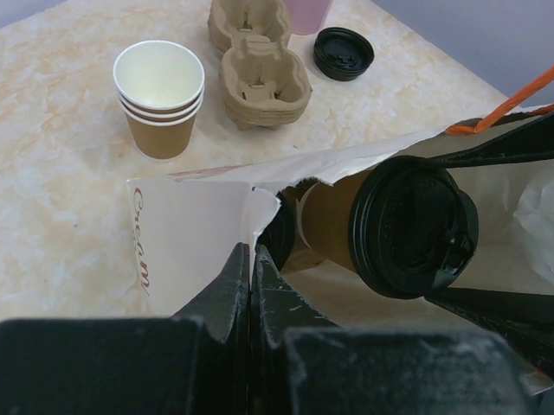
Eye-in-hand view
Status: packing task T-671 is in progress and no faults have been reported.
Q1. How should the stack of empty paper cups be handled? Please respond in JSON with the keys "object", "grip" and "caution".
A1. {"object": "stack of paper cups", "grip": "gentle grasp around the sides", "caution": "avoid squeezing hard, as the paper walls may crumple"}

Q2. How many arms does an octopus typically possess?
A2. An octopus typically possesses eight arms.

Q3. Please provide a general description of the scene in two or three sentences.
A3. A pale tabletop holds a stack of paper cups, a brown moulded-pulp carrier and some black lids. In the foreground, dark gripper fingers are at the edge of an open white bag with an orange handle. A brown cup with a black lid is visible inside the bag.

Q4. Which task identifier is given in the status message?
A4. The task identifier is T-671.

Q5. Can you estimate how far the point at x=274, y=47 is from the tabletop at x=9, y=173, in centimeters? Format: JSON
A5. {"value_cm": 35.6}

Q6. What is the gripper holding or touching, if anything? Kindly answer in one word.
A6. Bag

